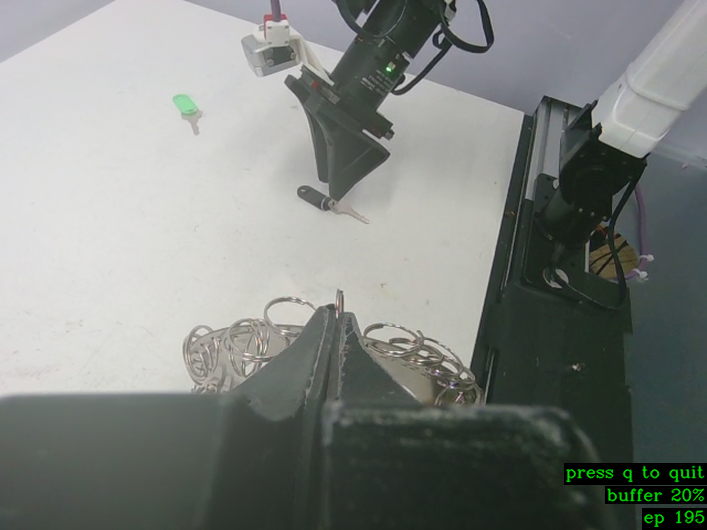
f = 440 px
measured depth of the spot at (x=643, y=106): 0.378 metres
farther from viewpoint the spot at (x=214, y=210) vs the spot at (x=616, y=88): the spot at (x=214, y=210)
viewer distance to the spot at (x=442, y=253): 0.492 metres
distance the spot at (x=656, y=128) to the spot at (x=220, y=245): 0.428 metres
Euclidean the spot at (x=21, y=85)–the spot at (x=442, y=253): 0.582 metres
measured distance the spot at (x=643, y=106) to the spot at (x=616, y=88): 0.030 metres
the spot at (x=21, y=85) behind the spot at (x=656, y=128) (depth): 0.178 metres
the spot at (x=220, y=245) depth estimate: 0.456 metres
